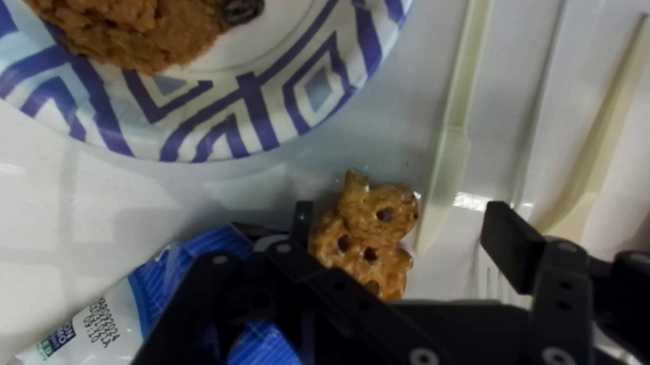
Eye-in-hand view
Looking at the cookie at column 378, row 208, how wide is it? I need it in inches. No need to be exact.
1 in.
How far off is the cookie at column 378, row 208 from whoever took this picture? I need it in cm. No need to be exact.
16 cm.
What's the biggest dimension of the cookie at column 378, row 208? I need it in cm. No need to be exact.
4 cm.
